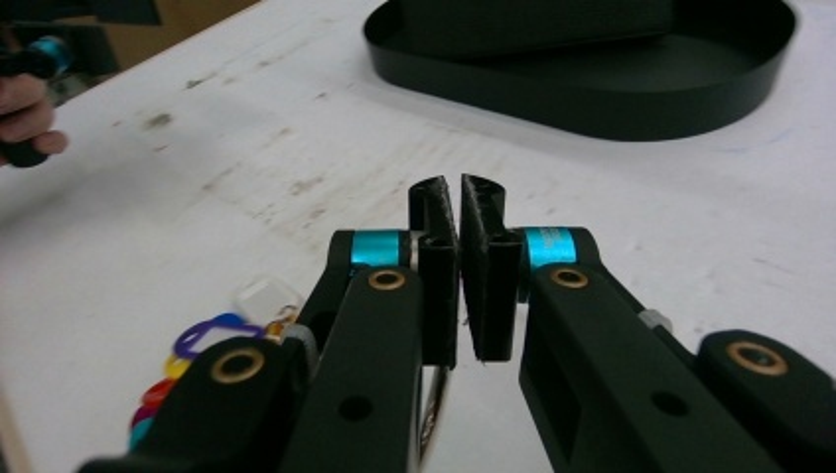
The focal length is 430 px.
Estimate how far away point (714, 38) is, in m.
0.282
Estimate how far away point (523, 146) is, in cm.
24.9
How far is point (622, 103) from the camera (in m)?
0.218
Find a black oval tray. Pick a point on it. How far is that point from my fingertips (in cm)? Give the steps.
Where the fingertips would meet: pixel (451, 268), depth ≈ 11.2 cm
Black oval tray: pixel (529, 87), depth ≈ 24.6 cm
Forward = object depth - fingertip depth = 24.6 - 11.2 = 13.4 cm
Right of the fingertips ≈ 5.6 cm
Down from the fingertips ≈ -9.4 cm
Straight-line distance = sqrt(forward^2 + right^2 + down^2) = sqrt(13.4^2 + 5.6^2 + (-9.4)^2) = 17.3 cm
